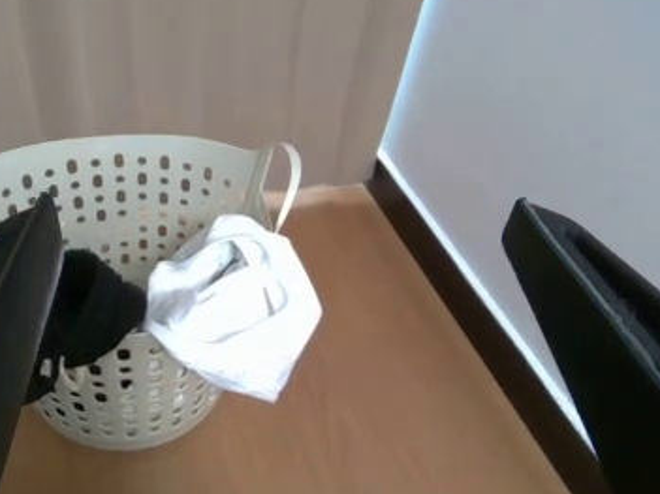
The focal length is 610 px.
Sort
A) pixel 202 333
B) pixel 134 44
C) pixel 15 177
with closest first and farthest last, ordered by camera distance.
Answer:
pixel 202 333 < pixel 15 177 < pixel 134 44

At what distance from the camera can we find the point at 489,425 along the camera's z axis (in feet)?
3.327

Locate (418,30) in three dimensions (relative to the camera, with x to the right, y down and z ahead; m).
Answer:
(0.159, -0.402, 1.178)

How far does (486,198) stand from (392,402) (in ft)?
1.232

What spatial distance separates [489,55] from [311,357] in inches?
22.23

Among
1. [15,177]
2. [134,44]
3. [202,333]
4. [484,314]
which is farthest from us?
[484,314]

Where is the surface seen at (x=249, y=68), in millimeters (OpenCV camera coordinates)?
(-145, -316, 1077)

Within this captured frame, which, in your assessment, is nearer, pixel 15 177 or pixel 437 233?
pixel 15 177

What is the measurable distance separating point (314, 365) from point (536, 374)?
1.141 feet

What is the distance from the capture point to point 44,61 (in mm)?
918

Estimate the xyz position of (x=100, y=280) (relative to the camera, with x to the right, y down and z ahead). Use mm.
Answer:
(-222, 33, 569)

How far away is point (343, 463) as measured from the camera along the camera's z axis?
914mm

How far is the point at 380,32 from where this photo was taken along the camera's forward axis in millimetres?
1133

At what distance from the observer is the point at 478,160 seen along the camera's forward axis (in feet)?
3.553

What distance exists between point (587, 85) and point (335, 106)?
1.600ft

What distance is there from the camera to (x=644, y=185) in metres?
0.803

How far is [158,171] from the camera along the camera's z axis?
0.927 meters

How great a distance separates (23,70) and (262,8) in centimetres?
40.1

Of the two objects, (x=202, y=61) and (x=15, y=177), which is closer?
(x=15, y=177)

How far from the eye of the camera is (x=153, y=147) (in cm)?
90.2

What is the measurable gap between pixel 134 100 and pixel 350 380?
0.603 meters

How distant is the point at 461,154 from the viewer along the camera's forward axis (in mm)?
1124

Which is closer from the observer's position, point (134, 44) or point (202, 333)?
point (202, 333)
